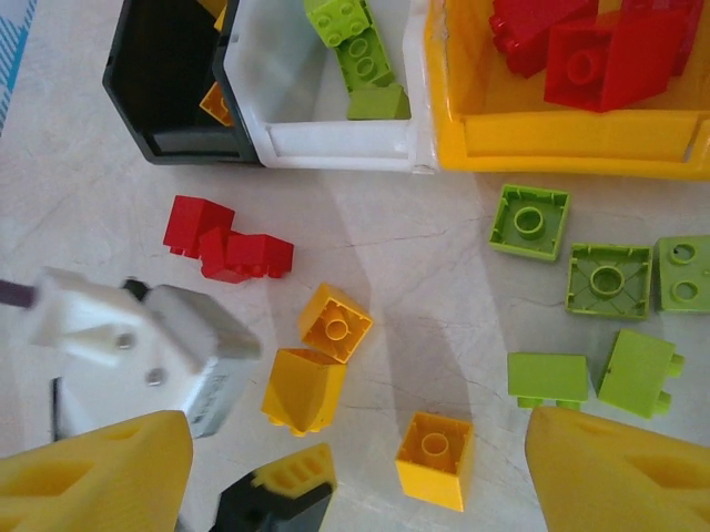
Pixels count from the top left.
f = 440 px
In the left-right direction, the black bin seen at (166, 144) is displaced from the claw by 0.14 m left.
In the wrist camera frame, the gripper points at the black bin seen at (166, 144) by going up.
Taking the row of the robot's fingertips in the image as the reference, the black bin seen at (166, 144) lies above it.
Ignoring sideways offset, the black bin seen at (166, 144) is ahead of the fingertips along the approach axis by 0.27 m.
